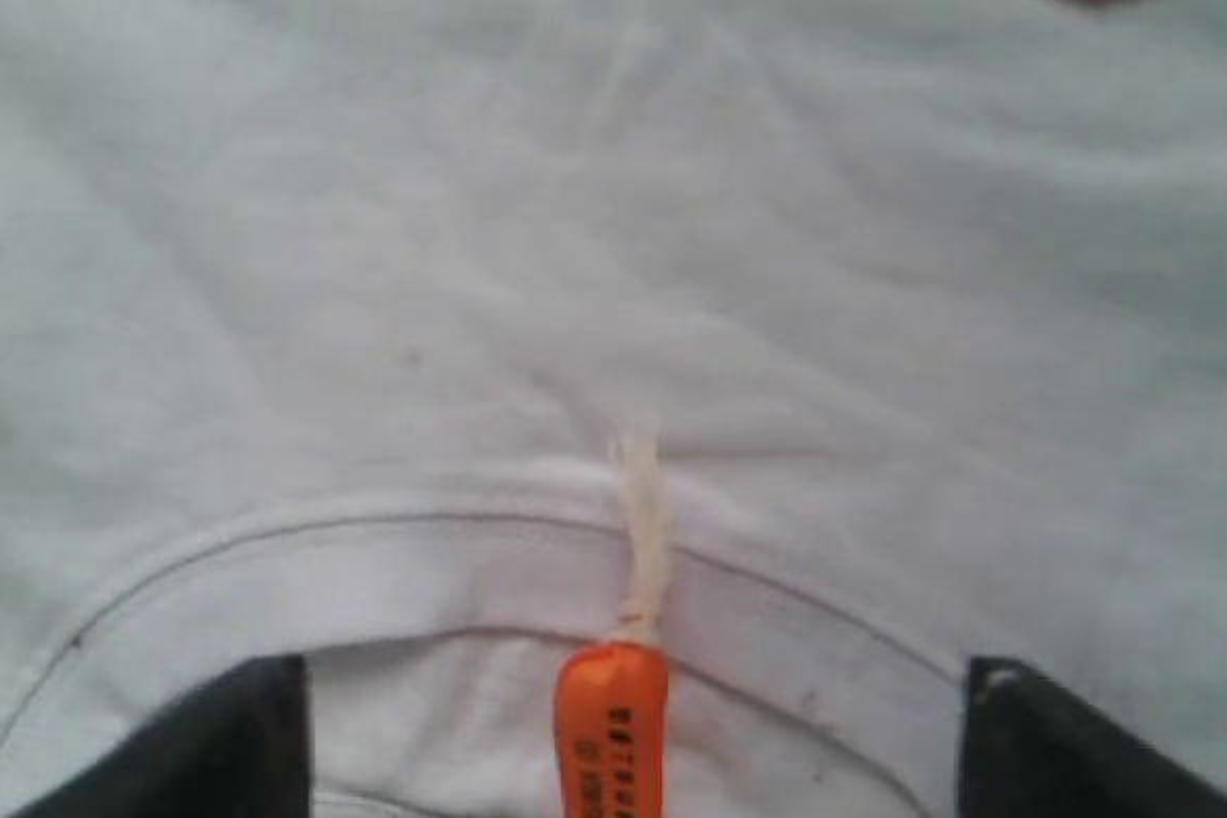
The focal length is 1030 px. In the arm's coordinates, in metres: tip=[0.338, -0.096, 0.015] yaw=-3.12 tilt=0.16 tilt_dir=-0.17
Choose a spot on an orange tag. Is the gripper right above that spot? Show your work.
Orange tag: pixel (610, 762)
Where the gripper would land: (651, 705)
Offset right in the picture ≈ -0.005 m
Offset up in the picture ≈ -0.010 m
Picture right, in the arm's axes = (cos(yaw), sin(yaw)) = (cos(-3.12), sin(-3.12)) = (-1.000, -0.022)
Picture up, in the arm's axes = (-sin(yaw), cos(yaw)) = (0.022, -1.000)
Move = offset right × picture right + offset up × picture up = -0.005 × (-1.000, -0.022) + (-0.010) × (0.022, -1.000) = (0.005, 0.010) m
Goal = tip + move = (0.338, -0.096) + (0.005, 0.010) = (0.343, -0.086) m
Distance to move = √(0.005² + 0.010²) = 0.011 m
Lined up (within 0.02 m)? 0.011 < 0.02, so yes
